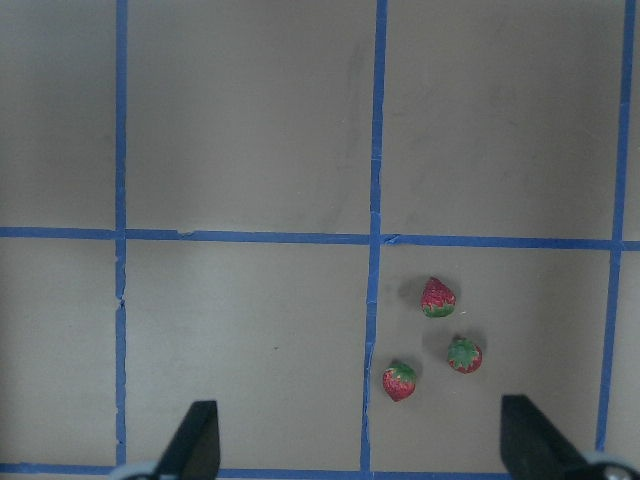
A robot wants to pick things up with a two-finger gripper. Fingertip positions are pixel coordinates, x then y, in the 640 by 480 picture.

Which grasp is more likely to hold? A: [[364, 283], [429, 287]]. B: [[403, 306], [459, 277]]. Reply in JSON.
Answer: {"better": "B", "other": "finger_hits_object"}

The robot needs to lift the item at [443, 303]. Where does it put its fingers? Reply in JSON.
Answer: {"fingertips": [[414, 319], [450, 275]]}

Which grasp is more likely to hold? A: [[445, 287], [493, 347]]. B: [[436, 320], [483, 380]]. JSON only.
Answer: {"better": "B", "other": "misses"}

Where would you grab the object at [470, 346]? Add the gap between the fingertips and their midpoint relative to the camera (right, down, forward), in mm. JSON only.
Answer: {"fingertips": [[440, 370], [479, 333]], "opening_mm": 52, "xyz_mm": [134, 107, 450]}

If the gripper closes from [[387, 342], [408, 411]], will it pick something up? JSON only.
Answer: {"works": true}

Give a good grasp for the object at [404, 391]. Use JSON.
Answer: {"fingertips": [[371, 386], [422, 364]]}

